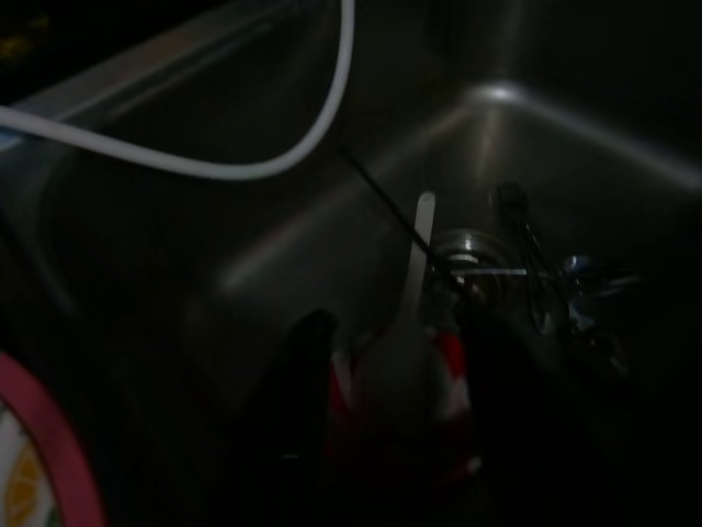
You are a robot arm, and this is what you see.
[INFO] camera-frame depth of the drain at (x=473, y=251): 0.420 meters
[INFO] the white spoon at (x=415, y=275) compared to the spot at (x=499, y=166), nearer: The white spoon at (x=415, y=275)
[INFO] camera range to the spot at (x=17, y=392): 0.119 meters
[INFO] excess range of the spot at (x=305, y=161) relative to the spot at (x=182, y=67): 0.112 meters
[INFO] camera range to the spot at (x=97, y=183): 0.260 meters
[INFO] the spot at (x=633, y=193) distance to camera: 0.441 meters
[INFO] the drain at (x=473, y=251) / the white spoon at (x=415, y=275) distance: 0.078 meters
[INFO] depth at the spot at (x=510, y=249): 0.422 meters
